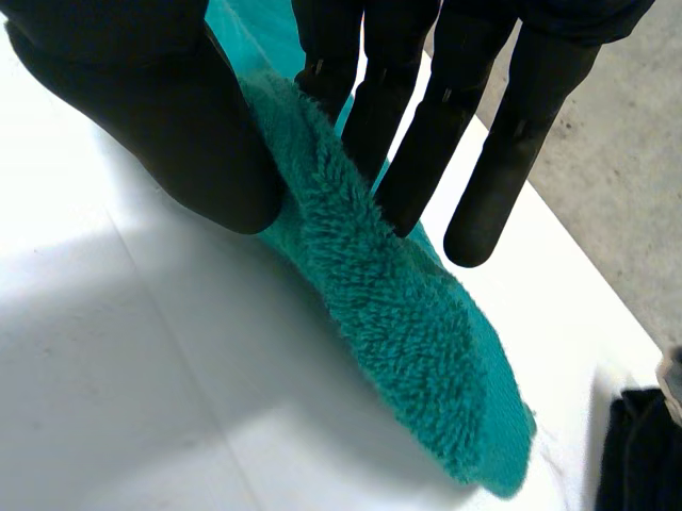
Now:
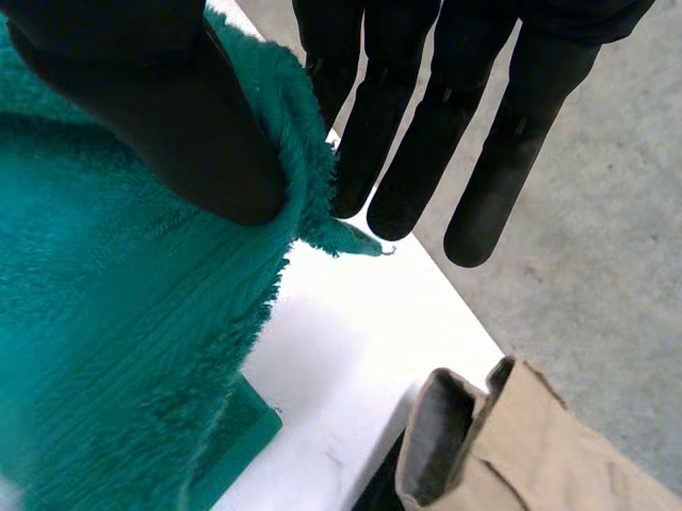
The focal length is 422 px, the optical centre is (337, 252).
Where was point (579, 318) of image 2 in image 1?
out of view
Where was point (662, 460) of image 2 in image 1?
out of view
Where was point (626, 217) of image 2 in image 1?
out of view
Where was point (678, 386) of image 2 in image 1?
out of view
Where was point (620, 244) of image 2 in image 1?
out of view
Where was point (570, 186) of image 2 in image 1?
out of view
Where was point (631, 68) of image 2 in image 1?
out of view
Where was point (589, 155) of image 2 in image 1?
out of view
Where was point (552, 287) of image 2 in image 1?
out of view
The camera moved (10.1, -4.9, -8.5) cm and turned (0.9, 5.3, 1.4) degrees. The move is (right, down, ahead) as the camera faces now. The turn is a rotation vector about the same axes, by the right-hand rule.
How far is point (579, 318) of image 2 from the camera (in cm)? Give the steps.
In image 1: out of view, so can't triangulate
Depth by eye ≈ 58.0 cm
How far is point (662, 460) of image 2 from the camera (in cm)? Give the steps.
In image 1: out of view, so can't triangulate
Depth by eye ≈ 55.6 cm
